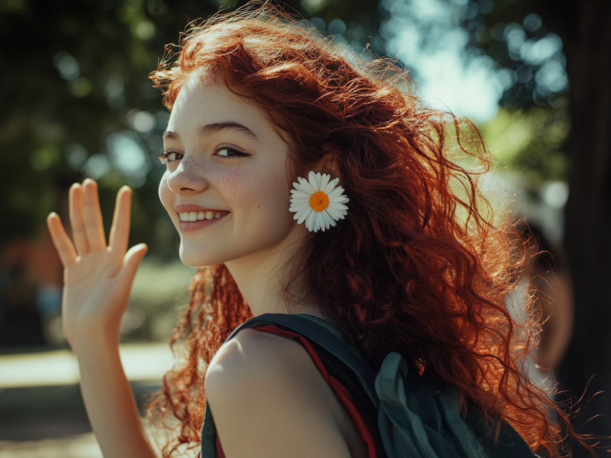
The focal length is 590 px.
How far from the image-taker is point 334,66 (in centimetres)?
181

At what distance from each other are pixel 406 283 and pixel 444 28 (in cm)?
536

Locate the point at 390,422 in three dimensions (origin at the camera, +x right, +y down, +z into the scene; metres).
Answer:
(0.19, 0.43, 1.30)

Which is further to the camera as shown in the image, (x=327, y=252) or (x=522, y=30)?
(x=522, y=30)

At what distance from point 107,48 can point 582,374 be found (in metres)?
5.59

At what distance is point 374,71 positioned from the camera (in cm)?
199

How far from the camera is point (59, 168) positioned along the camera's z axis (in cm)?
1265

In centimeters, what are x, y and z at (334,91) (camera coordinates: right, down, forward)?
(8, -40, 170)

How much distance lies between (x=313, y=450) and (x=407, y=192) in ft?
2.54

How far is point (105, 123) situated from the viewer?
8.63m

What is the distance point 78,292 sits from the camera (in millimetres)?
2145

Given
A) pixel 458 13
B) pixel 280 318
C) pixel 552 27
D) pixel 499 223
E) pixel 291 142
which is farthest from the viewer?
pixel 458 13

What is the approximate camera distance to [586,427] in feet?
14.3

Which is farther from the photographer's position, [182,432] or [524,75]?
[524,75]

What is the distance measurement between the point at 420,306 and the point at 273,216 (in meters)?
0.47

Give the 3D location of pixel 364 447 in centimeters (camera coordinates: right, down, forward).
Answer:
(13, 49, 133)

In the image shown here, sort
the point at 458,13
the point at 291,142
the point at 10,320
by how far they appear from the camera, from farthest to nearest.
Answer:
the point at 10,320 → the point at 458,13 → the point at 291,142

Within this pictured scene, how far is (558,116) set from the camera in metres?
7.48

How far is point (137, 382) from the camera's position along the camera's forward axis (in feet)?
33.8

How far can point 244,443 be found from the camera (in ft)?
3.98

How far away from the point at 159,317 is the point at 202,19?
628 inches

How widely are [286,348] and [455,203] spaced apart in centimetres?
73
